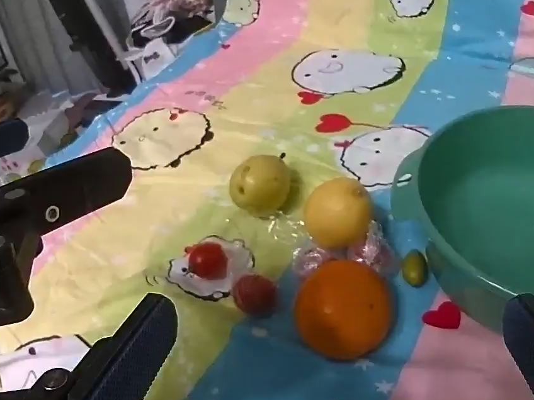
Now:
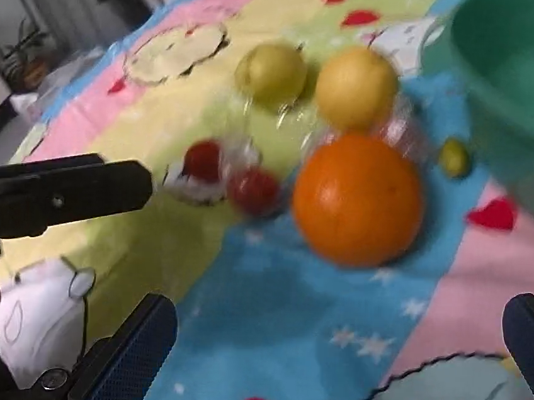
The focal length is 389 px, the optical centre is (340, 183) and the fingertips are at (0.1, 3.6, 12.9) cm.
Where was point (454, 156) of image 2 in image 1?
[413, 268]
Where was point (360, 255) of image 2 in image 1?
[347, 351]
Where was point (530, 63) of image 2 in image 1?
[480, 181]
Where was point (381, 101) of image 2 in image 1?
[359, 228]
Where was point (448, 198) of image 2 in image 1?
[409, 301]
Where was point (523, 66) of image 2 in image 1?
[474, 185]
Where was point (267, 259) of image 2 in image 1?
[270, 351]
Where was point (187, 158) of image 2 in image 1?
[191, 258]
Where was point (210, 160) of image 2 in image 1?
[213, 263]
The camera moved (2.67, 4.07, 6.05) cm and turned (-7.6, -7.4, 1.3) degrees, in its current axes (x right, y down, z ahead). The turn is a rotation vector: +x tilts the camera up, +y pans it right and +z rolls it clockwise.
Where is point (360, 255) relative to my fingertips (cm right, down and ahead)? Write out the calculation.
Match in image 1: (347, 351)
Lens distortion: noticeable, but triangulation still works here
Without the rotation = (347, 351) rotated by (7.6, 7.4, -1.3) degrees = (399, 293)
Parallax in x = 399 − 360 = 39 px
Pixels from centre = 399 − 340 = 59 px
Depth = (focal length × move right − pixels from centre × move ahead) / parallax = (389 × 2.67 − 59 × 6.05) / 39 = (1038.63 − 356.95) / 39 = 681.68 / 39 = 17.5 cm
Right of the camera = (x − centre x) × depth / focal length = (360 − 340) × 17.5 / 389 = 0.9 cm
Down from the camera = (y − centre y) × depth / focal length = (255 − 183) × 17.5 / 389 = 3.2 cm
Offset = (right, down, depth) − fingertips = (0.9, 3.2, 17.5) − (0.1, 3.6, 12.9) = (0.8, -0.4, 4.6) cm
Between the fingers? no
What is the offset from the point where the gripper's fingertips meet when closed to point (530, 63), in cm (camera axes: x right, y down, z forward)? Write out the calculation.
Match in image 1: (480, 181)
Lens distortion: too large to triangulate
Depth by eye ≈ 25.4 cm
Right of the camera ≈ 14.1 cm
Down from the camera ≈ -8.9 cm
Offset = (right, down, depth) − fingertips = (14.1, -8.9, 25.4) − (0.1, 3.6, 12.9) = (14.0, -12.5, 12.5) cm
Between the fingers? no
